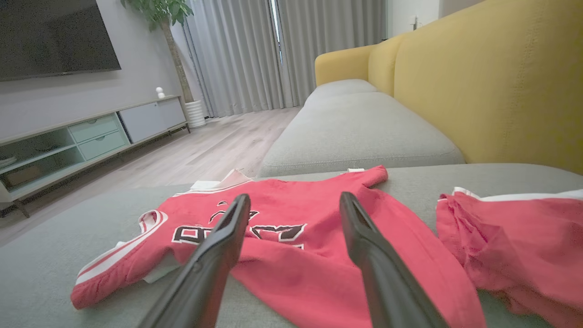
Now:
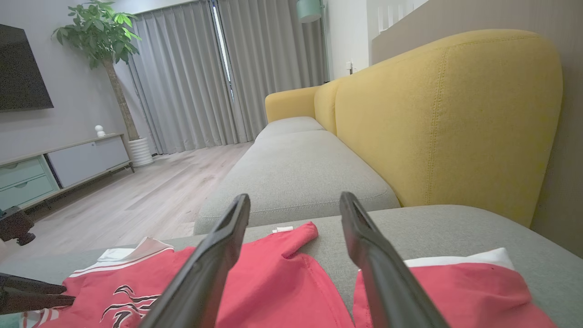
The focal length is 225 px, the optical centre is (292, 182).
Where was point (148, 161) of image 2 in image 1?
[201, 123]
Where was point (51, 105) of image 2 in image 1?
[119, 67]
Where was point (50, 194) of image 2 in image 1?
[122, 148]
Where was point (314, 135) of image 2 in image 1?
[370, 97]
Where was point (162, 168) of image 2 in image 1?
[215, 130]
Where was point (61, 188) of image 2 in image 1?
[131, 143]
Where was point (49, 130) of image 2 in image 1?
[118, 91]
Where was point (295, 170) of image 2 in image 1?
[354, 127]
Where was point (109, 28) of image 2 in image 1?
out of view
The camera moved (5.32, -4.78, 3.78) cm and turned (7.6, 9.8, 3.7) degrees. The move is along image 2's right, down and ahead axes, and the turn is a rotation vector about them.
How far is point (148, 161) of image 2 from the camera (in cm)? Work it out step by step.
Match in image 1: (201, 123)
Lens distortion: small
Without the rotation = (201, 123) rotated by (-7.6, -9.8, -3.7) degrees = (152, 158)
Shift in x = 152 - 148 = 4 px, too small to triangulate
Depth ≈ 304.4 cm
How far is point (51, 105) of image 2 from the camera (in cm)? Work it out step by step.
Match in image 1: (119, 67)
Lens distortion: too large to triangulate
Depth ≈ 206.0 cm
